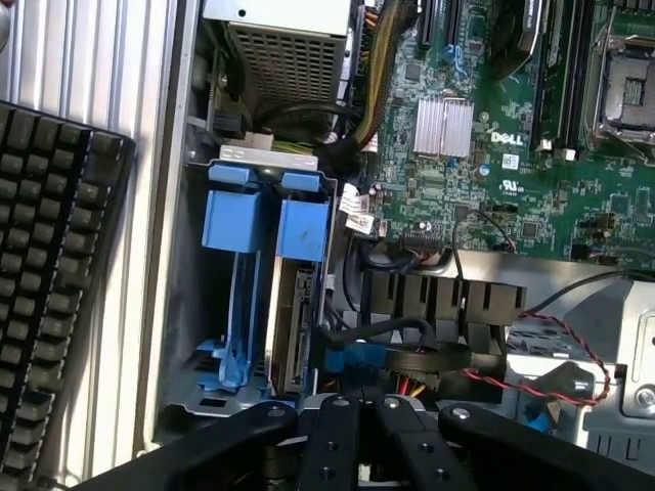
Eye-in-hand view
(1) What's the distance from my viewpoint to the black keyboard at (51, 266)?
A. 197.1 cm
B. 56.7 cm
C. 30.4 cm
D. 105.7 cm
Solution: C
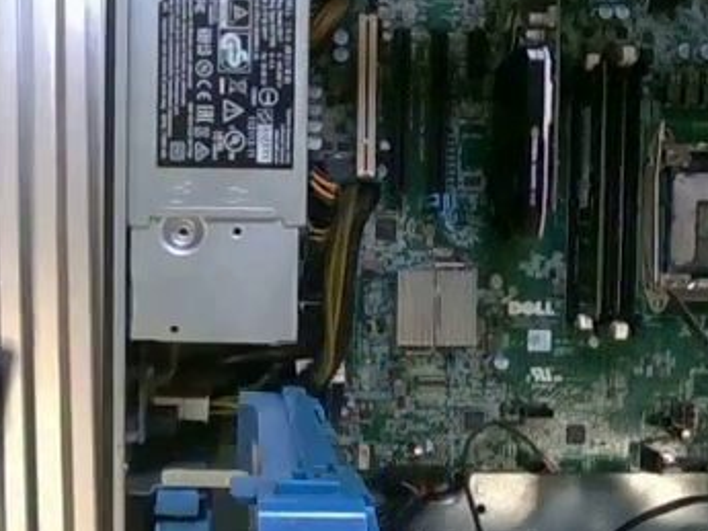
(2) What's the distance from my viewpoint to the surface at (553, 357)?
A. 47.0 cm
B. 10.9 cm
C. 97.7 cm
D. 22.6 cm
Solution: A
